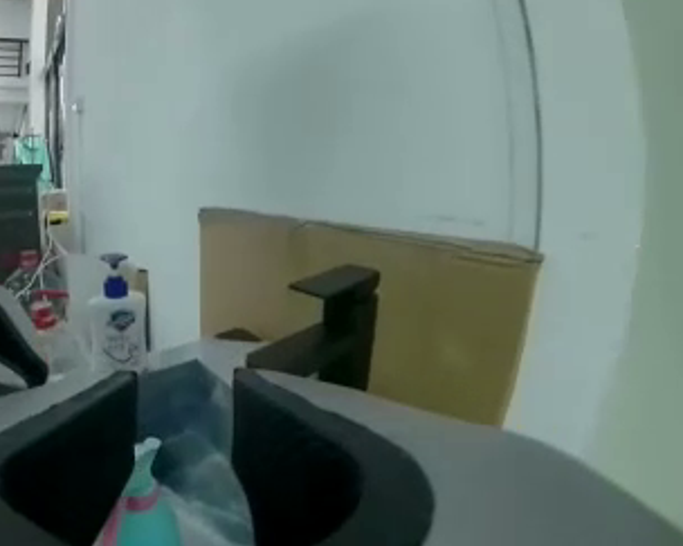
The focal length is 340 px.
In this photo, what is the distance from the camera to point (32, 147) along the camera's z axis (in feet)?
9.21

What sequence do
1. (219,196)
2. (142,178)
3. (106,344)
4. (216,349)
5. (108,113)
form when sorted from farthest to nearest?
(108,113) → (142,178) → (219,196) → (216,349) → (106,344)

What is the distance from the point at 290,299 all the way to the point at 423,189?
10.19 inches

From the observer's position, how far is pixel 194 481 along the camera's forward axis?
0.41 m

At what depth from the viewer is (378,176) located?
0.45 meters

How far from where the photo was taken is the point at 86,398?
68mm

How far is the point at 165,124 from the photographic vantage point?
2.445ft

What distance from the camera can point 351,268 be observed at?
0.38 m

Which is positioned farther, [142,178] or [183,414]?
[142,178]

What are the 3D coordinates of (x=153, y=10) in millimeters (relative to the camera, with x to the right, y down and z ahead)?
(-478, -767, 684)

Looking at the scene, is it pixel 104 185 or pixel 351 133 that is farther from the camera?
pixel 104 185

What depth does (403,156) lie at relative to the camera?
42.3cm

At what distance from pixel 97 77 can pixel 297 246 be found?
1354 mm

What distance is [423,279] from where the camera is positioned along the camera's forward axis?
41.2 cm

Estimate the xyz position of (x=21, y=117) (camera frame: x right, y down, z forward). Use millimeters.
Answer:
(-4800, -2337, 3220)

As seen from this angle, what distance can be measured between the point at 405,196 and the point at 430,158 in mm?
54

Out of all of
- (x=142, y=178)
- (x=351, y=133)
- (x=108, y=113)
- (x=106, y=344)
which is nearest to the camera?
(x=106, y=344)

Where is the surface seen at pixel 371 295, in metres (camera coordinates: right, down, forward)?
(0.030, 0.022, 0.365)

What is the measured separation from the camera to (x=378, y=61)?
1.337ft

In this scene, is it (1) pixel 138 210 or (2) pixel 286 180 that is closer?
(2) pixel 286 180

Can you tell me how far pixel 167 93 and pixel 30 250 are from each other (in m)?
0.86

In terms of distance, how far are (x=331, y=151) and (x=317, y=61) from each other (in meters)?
0.14

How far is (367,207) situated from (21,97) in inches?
239.77
